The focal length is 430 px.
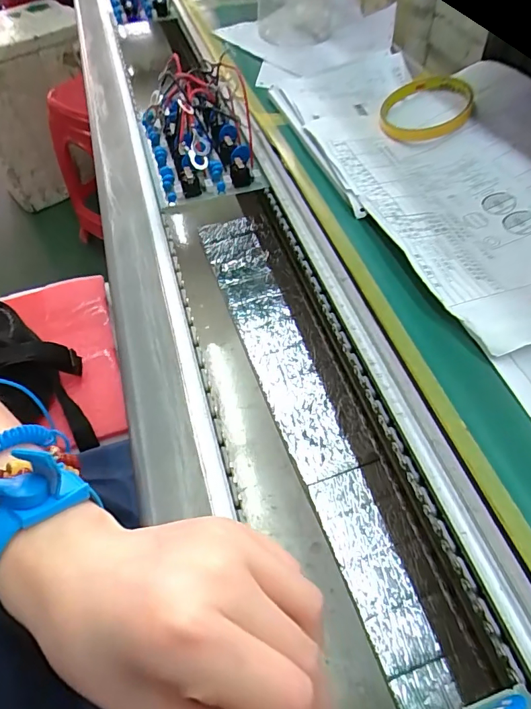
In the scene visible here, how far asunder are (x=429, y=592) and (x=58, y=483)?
24.8cm

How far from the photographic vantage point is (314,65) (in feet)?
1.60

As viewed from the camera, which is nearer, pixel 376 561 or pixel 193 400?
pixel 193 400

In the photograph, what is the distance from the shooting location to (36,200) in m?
1.56

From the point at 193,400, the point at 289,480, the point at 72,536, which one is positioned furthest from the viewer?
the point at 289,480

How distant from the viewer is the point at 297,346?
41.0cm

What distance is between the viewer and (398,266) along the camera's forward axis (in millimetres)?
316

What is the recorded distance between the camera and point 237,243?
1.633 feet

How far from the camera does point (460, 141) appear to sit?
385 millimetres

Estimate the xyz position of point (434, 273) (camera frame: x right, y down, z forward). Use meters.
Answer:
(0.118, -0.056, 0.301)

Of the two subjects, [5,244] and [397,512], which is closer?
[397,512]

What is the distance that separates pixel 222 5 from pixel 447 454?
0.76 metres

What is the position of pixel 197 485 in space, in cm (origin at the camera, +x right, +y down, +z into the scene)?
(-3.6, 6.9, 22.8)

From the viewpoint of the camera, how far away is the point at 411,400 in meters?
0.26

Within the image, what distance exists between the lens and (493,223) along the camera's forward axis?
33.3cm

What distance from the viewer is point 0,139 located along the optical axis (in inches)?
55.75

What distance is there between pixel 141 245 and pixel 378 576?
0.30m

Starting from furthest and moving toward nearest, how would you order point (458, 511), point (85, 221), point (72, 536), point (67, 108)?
point (85, 221) → point (67, 108) → point (458, 511) → point (72, 536)

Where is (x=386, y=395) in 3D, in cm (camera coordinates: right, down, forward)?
(7.4, 2.5, 26.3)

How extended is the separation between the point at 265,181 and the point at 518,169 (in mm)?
209

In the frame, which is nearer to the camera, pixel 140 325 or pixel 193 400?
pixel 193 400

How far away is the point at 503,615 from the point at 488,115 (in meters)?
0.39

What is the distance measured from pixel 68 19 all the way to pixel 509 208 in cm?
153.0
